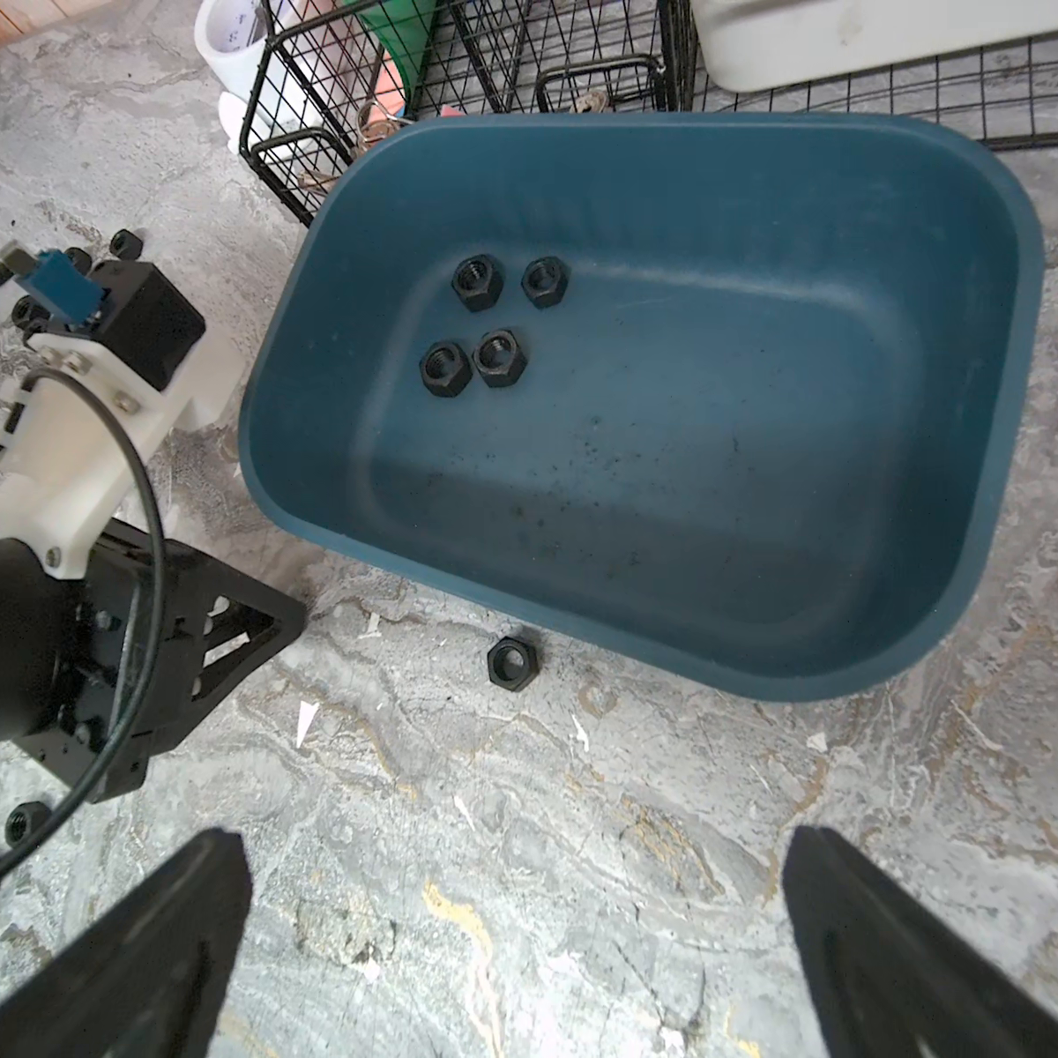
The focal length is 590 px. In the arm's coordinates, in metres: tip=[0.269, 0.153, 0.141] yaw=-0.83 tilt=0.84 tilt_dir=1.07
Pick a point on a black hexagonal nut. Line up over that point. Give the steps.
Black hexagonal nut: at (475, 280)
Spot straight below the gripper: (651, 788)
Offset right in the image ≈ -0.070 m
Offset up in the image ≈ 0.211 m
Image right, in the arm's axes = (cos(yaw), sin(yaw)) = (cos(-0.83), sin(-0.83)) = (0.675, -0.738)
Image up, in the arm's axes = (-sin(yaw), cos(yaw)) = (0.738, 0.675)
Move = offset right * image right + offset up * image up = -0.070 * (0.675, -0.738) + 0.211 * (0.738, 0.675) = (0.108, 0.194) m
New position = tip + move = (0.269, 0.153) + (0.108, 0.194) = (0.377, 0.347) m
Length of the move = sqrt(0.108^2 + 0.194^2) = 0.222 m
Lined up already (within 0.02 m)? 0.222 >= 0.02, so no
